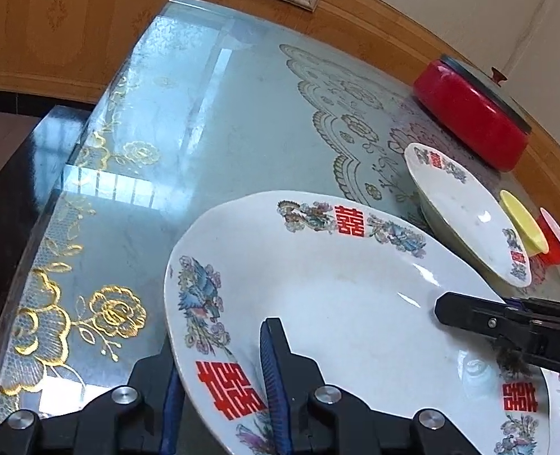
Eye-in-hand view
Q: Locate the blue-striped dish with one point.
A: This photo doesn't show any blue-striped dish.
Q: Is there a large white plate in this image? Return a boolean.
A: True
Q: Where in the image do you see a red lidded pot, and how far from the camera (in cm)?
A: (475, 115), 63.2 cm
